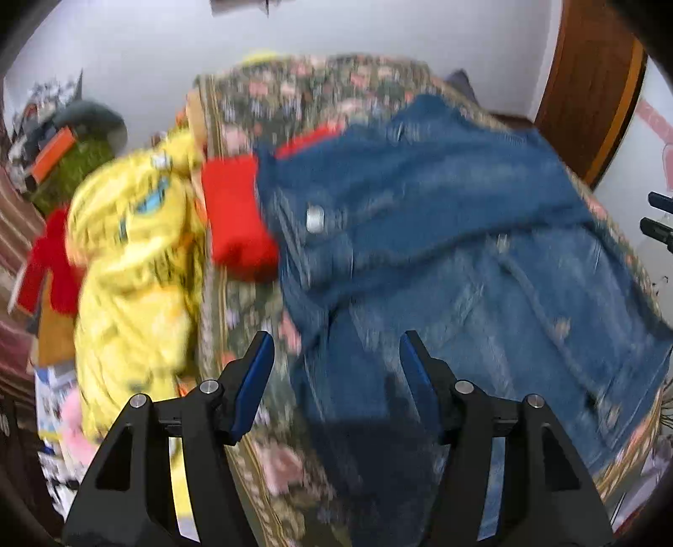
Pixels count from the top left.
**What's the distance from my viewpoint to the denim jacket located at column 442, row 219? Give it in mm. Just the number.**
232

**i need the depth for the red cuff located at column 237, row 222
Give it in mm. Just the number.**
260

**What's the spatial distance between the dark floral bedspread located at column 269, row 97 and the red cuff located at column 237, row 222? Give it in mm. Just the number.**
364

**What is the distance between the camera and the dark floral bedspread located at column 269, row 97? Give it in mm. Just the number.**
441

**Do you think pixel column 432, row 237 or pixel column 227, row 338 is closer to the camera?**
pixel column 432, row 237

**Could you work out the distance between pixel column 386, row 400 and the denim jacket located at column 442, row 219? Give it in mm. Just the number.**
170

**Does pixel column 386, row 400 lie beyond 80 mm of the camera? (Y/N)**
Y

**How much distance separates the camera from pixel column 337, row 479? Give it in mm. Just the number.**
157

